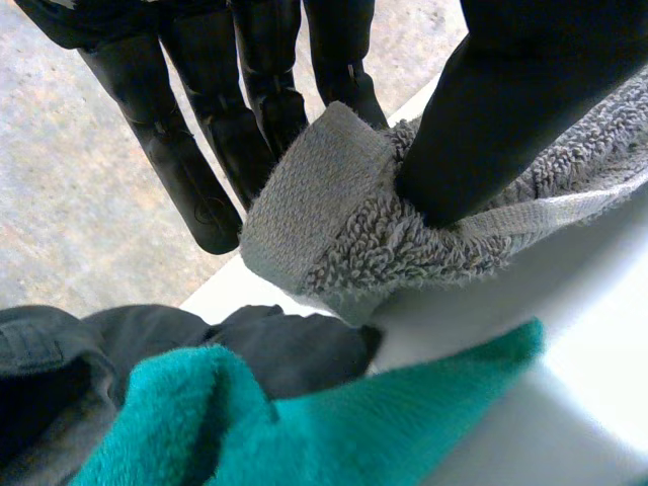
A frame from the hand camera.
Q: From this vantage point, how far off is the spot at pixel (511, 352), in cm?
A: ~15.5cm
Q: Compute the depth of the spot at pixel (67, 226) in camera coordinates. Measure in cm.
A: ~53.6cm
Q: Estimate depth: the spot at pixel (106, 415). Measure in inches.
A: ~6.2in
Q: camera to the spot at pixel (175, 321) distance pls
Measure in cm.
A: ~36.4cm
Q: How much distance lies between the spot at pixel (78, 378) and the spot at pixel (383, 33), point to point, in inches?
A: ~24.7in
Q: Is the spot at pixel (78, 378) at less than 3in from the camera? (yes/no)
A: no
